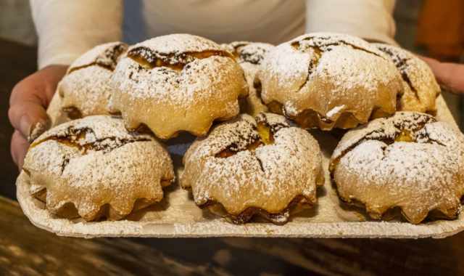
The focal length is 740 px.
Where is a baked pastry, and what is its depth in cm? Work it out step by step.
Location: (97, 169)
Edge pixels: (23, 166), (172, 172)
Apparent size = √((172 - 23)² + (172 - 166)²) = 149 px
Physical size ≈ 9.5 cm
Distance from the camera = focal length × physical size / apparent size = 740 × 9.5 / 149 = 47.2 cm
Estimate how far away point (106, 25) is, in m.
0.654
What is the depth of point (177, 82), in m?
0.469
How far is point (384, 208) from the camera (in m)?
0.459
